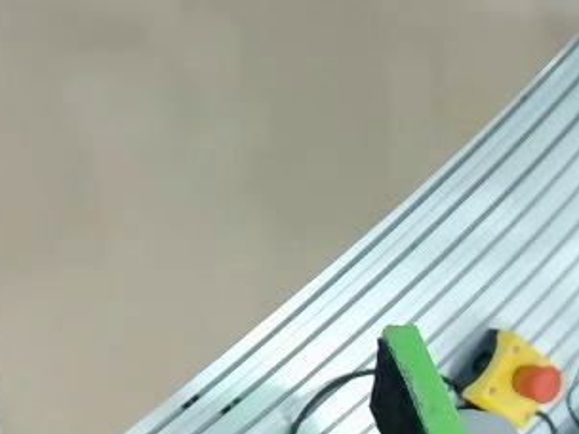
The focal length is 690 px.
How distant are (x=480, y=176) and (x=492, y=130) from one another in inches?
1.94

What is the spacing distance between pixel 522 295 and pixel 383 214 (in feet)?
0.90

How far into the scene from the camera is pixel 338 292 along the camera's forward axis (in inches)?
27.15

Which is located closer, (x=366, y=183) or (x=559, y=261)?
(x=366, y=183)

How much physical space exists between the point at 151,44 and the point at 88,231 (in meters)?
0.15

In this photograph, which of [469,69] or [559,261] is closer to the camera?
[469,69]

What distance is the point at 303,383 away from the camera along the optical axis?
69.2 cm

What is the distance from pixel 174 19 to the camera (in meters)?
0.51

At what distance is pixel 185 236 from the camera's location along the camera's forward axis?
52.2cm

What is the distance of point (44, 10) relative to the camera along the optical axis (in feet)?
1.60

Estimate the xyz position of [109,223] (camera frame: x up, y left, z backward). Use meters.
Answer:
(-0.006, 0.135, -0.510)

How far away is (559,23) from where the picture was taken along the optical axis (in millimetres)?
565

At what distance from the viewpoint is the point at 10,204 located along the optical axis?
495 millimetres

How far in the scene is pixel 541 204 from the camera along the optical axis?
2.380 feet

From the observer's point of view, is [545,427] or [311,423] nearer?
[311,423]

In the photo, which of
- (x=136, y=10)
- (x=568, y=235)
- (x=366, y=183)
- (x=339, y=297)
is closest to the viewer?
(x=136, y=10)

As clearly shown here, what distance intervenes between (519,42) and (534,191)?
21.3cm

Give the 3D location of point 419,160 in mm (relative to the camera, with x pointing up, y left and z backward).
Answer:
(44, -105, -550)

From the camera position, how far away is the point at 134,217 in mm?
513

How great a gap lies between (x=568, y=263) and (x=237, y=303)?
41.0cm

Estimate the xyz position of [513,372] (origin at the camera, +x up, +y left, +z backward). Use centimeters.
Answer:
(-15.7, -22.8, -66.8)

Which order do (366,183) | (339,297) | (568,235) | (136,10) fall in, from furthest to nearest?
1. (568,235)
2. (339,297)
3. (366,183)
4. (136,10)

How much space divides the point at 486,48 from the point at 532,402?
1.148ft
